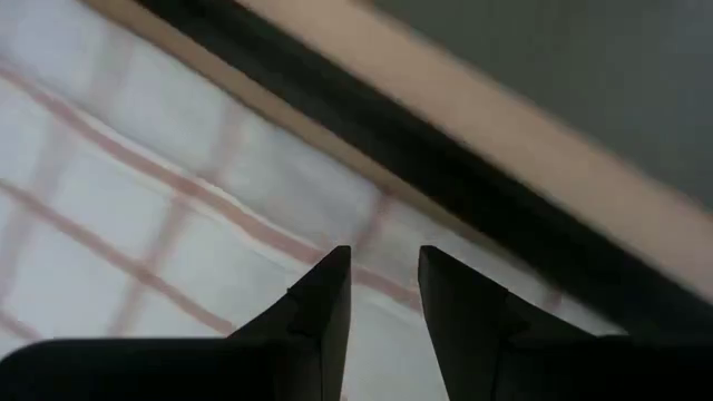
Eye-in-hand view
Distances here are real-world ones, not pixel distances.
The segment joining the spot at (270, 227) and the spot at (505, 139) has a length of 0.091 meters.
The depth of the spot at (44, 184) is 0.160 meters.
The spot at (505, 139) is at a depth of 0.120 meters.
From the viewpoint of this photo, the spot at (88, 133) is 0.155 meters away.
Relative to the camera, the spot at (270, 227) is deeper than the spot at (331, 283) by 0.062 meters.
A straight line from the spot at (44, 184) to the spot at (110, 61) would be 0.064 meters long.
